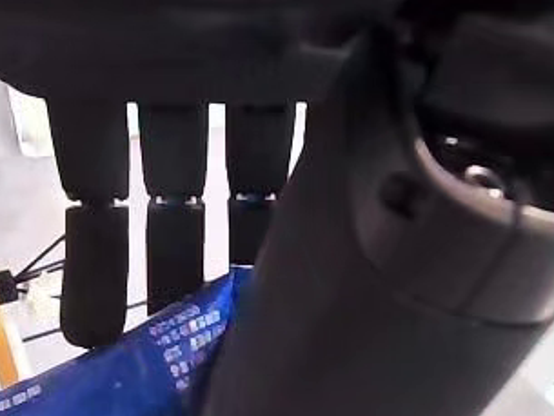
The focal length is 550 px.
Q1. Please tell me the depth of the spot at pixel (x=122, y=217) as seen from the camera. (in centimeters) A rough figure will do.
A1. 13 centimeters

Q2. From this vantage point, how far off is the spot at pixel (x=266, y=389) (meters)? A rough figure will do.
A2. 0.08 meters

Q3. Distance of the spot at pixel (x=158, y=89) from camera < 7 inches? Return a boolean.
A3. true

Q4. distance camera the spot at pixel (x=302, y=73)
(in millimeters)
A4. 67 millimeters

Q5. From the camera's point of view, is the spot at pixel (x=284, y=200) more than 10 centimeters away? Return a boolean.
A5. false

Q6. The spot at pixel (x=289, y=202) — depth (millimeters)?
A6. 71 millimeters

